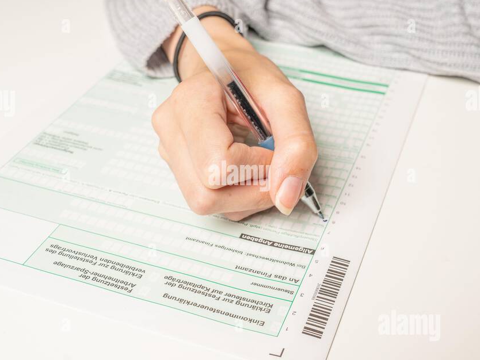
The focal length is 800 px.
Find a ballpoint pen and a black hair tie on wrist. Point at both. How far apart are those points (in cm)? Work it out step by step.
Ballpoint pen: pixel (229, 81), depth ≈ 34.7 cm
Black hair tie on wrist: pixel (183, 37), depth ≈ 42.4 cm
Gap in the image plane ≈ 4.3 cm
Depth gap = 42.4 - 34.7 = 7.7 cm
Straight-line distance = √(gap in the image plane² + depth gap²) = √(4.3² + 7.7²) = 8.8 cm
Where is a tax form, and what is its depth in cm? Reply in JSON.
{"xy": [149, 230], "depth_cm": 35.4}
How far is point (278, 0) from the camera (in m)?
0.449
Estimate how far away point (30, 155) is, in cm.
39.7
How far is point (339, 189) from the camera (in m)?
0.369
